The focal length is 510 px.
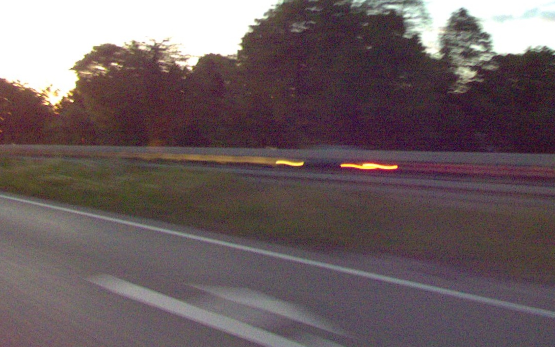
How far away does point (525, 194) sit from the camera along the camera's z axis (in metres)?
7.71

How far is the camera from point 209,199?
35.3ft

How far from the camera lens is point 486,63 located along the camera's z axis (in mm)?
31930

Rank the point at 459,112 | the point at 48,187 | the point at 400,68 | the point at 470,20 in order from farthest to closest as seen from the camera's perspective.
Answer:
the point at 470,20
the point at 459,112
the point at 400,68
the point at 48,187

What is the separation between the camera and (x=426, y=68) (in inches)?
908

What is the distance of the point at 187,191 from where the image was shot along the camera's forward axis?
1172 cm

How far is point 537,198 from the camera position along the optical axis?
25.1 ft

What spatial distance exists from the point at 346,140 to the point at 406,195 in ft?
59.1

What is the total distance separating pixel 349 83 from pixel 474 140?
1186cm

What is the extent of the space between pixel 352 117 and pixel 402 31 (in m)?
5.21

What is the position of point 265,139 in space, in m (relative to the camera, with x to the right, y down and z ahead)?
(-0.63, -1.94, 30.19)

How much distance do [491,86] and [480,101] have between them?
1419 mm

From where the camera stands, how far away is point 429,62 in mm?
23021

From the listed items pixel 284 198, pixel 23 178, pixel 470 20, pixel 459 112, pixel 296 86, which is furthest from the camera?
pixel 470 20

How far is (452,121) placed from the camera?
29531mm

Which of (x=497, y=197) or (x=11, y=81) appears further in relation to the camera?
(x=11, y=81)

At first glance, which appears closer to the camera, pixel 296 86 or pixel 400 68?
pixel 400 68

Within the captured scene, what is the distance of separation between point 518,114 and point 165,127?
2450 centimetres

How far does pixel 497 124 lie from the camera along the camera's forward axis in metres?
32.5

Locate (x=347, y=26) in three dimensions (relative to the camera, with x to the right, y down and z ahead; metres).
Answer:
(3.28, -6.70, 23.15)

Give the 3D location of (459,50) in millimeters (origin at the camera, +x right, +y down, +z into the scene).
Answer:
(12311, -8048, 32874)

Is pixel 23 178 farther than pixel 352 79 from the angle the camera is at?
No

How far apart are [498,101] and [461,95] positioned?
2.29m
